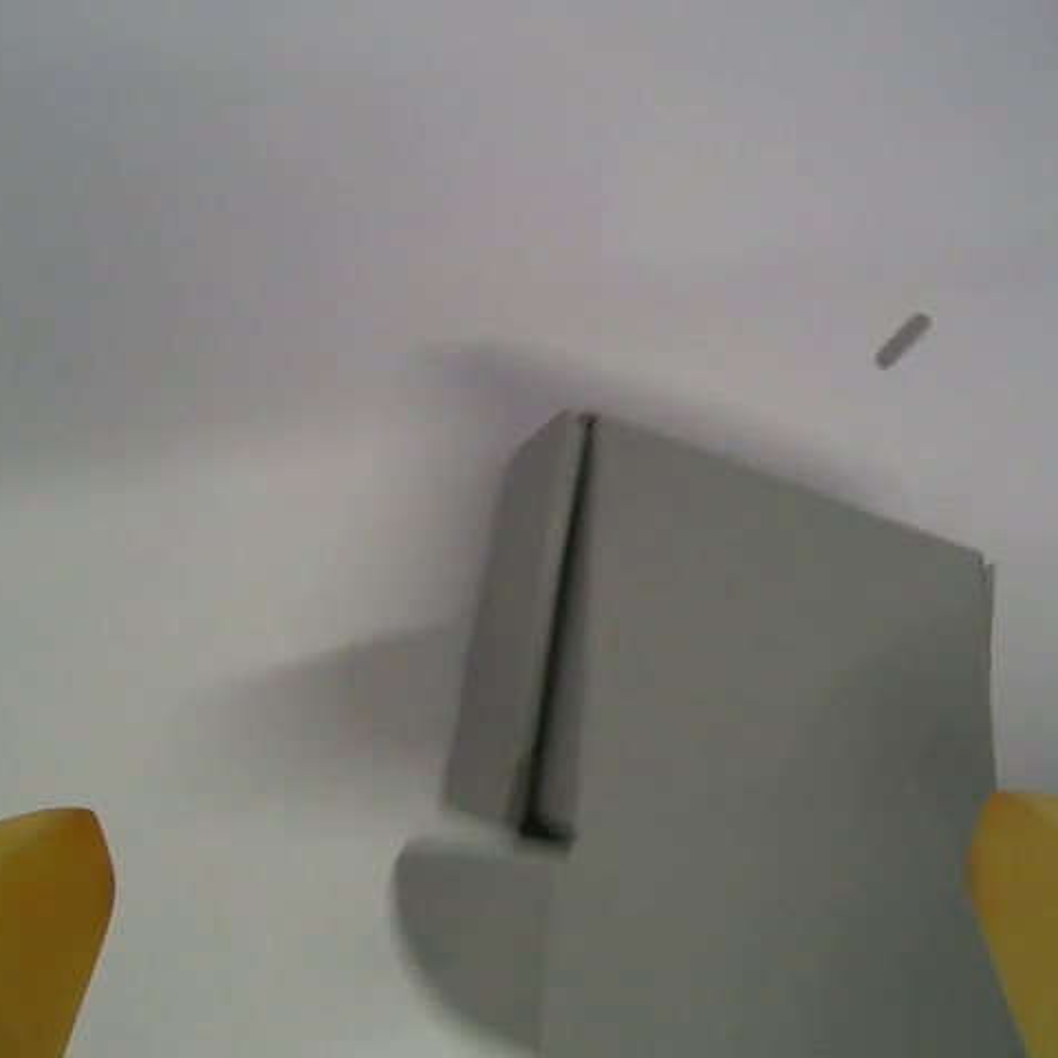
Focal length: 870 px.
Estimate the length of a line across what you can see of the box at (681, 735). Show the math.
Physical span ≈ 14.6 cm
Edge pixels: (455, 735), (992, 735)
Span in the image = 992 - 455 = 537 px
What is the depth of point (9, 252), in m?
0.206
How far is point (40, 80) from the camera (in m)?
0.216
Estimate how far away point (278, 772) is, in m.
0.213
